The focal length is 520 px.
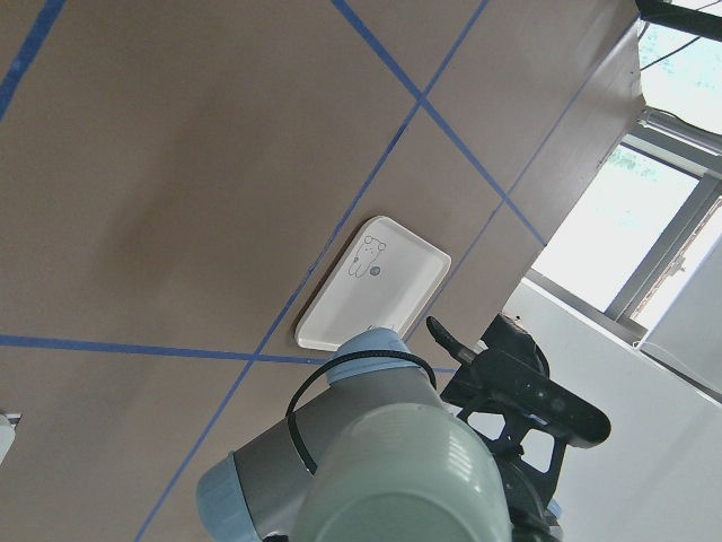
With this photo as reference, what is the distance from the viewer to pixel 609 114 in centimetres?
112.1

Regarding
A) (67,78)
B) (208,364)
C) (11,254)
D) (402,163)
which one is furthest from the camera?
(402,163)

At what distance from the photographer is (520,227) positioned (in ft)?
3.688

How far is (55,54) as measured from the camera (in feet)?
1.148

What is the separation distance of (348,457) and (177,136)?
0.326 m

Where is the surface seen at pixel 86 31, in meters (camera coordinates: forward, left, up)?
(0.355, 0.187, 0.165)

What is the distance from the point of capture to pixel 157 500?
737mm

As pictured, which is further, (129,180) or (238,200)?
(238,200)

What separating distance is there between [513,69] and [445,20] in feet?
0.663

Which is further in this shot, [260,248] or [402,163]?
[402,163]

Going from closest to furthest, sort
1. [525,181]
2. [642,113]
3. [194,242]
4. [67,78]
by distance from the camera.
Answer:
1. [67,78]
2. [194,242]
3. [525,181]
4. [642,113]

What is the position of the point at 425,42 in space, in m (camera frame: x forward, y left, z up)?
(0.597, -0.074, 0.263)

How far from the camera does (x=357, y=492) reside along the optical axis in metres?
0.218

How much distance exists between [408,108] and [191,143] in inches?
11.41

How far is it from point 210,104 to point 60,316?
0.754ft

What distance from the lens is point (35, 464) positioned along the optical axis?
54.0 cm

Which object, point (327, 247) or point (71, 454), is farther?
point (327, 247)

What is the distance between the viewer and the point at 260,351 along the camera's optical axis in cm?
70.7

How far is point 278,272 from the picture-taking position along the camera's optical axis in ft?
2.103

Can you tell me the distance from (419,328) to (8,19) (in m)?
0.836

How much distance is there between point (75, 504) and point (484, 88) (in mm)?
746

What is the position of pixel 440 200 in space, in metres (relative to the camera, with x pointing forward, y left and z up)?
(0.820, -0.125, 0.114)

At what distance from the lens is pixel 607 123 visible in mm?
1141
